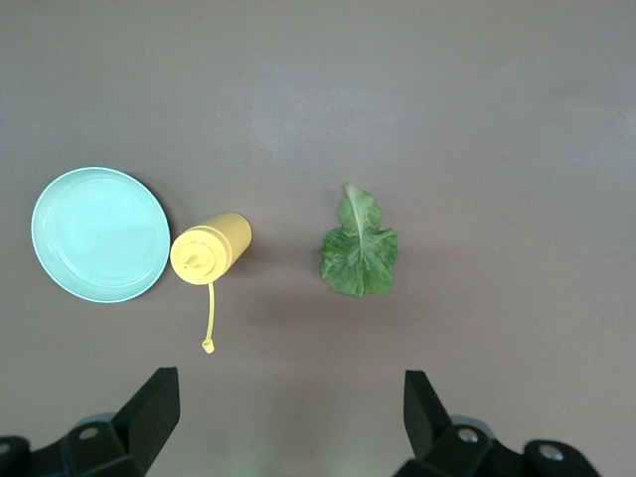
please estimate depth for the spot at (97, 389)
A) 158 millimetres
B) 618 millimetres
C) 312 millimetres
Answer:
B
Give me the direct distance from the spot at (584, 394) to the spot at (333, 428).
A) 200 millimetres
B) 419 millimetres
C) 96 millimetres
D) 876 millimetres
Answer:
B
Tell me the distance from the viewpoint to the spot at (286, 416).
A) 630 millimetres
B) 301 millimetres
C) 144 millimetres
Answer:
A
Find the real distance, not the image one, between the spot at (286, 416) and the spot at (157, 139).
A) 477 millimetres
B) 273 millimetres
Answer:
A
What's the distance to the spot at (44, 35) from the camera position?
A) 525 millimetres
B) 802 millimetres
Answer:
A
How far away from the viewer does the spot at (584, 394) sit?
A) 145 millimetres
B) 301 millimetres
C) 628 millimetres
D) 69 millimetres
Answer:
C
